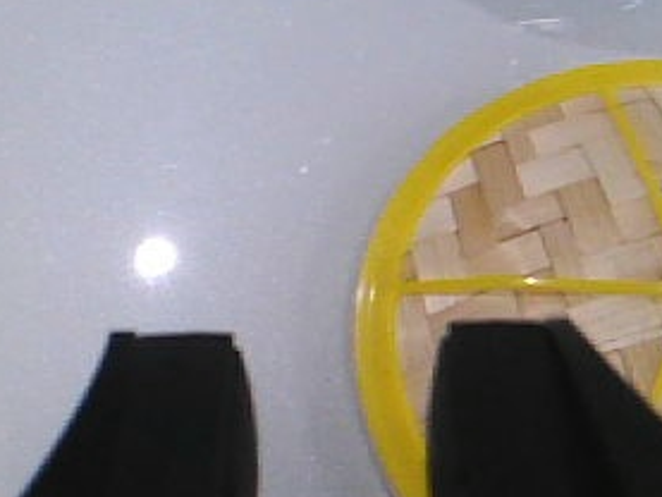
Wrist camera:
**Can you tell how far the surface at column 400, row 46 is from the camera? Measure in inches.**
19.3 in.

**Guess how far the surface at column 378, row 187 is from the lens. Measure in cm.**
45.7 cm.

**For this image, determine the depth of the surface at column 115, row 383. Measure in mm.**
103 mm.

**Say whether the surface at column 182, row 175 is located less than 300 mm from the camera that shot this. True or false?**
False.

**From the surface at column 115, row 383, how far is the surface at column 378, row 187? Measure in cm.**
35.8 cm.

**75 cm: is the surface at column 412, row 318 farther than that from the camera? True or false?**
False.

